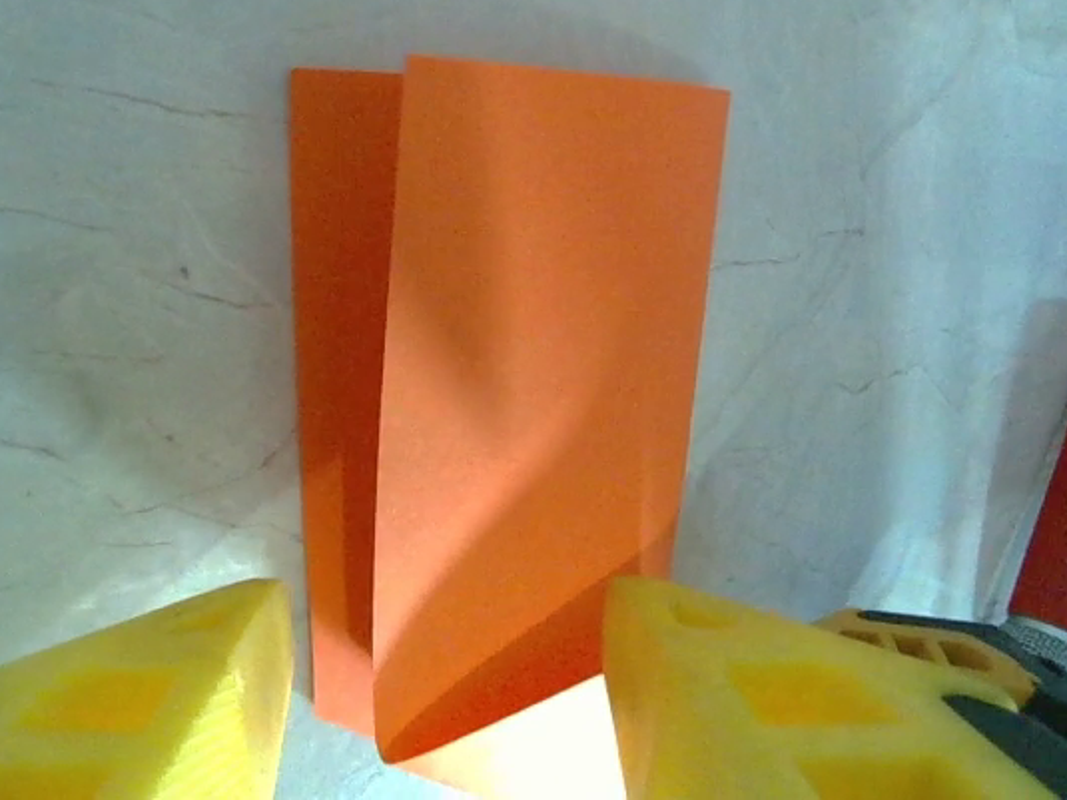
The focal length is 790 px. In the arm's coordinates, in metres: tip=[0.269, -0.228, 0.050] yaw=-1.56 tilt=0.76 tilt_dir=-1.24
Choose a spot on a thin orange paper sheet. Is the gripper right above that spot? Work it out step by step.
Thin orange paper sheet: at (479, 549)
Where the gripper would land: (308, 530)
Error right in the picture ≈ 0.022 m
Error up in the picture ≈ -0.006 m
Picture right, in the arm's axes = (cos(yaw), sin(yaw)) = (cos(-1.56), sin(-1.56)) = (0.011, -1.000)
Picture up, in the arm's axes = (-sin(yaw), cos(yaw)) = (1.000, 0.011)
Move = error right × picture right + error up × picture up = 0.022 × (0.011, -1.000) + (-0.006) × (1.000, 0.011) = (-0.006, -0.022) m
New position = tip + move = (0.269, -0.228) + (-0.006, -0.022) = (0.263, -0.250) m
Length of the move = √((-0.006)² + (-0.022)²) = 0.023 m
Lined up (within 0.02 m)? 0.023 ≥ 0.02, so no
